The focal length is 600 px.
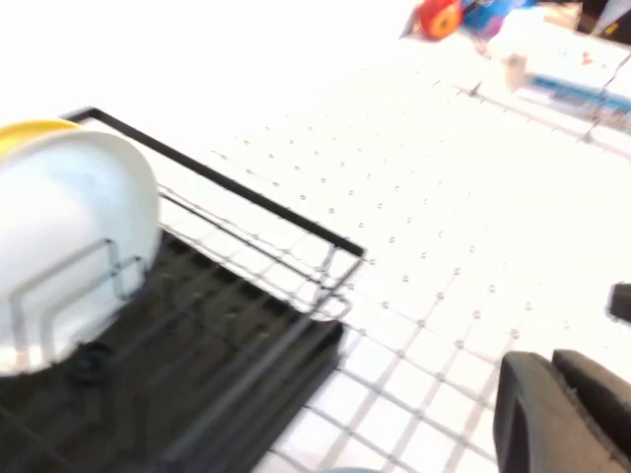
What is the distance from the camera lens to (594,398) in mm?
96

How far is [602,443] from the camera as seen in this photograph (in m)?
0.08

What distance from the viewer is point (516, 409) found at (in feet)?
0.34

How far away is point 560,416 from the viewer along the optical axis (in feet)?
0.29
